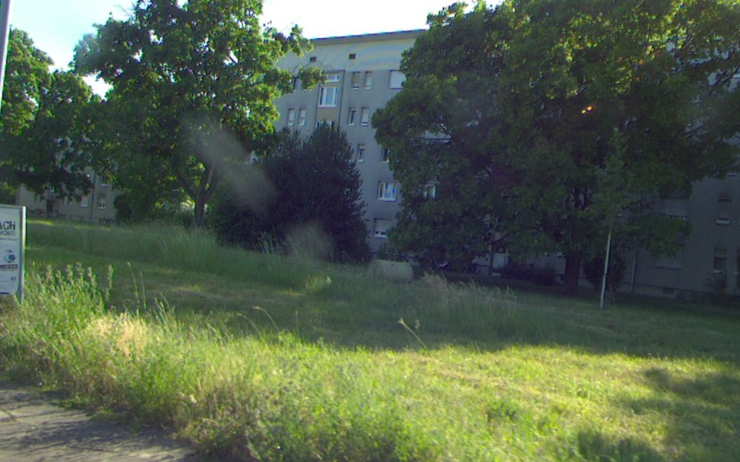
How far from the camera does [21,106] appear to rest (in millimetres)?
64914

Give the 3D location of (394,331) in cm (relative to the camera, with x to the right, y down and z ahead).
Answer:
(38, 148, 1147)

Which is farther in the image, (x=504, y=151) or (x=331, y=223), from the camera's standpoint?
(x=331, y=223)

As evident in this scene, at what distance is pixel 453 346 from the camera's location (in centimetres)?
994

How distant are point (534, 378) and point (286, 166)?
121ft

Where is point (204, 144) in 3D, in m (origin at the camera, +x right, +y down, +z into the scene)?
(-6.62, -3.32, 30.73)

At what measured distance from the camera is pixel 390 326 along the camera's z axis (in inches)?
477

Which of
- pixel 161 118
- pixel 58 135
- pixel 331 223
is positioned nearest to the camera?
pixel 161 118

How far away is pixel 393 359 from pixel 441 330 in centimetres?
419

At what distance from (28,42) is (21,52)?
322cm

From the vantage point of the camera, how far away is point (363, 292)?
50.1 feet

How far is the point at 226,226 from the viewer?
43.1 meters

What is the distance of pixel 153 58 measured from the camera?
27624 mm

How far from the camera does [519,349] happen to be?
10.7 m

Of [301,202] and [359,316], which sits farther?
[301,202]

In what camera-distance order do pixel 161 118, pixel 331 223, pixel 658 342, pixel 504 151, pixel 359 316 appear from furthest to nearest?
1. pixel 331 223
2. pixel 504 151
3. pixel 161 118
4. pixel 658 342
5. pixel 359 316

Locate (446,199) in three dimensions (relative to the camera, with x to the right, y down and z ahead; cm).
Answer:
(354, -140, 3452)

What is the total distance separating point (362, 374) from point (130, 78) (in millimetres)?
25040

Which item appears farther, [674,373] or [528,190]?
[528,190]

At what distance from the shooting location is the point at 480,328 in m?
12.9

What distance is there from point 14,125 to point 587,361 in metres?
75.4

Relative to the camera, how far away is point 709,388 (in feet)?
29.2

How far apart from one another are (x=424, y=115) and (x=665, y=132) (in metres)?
12.1
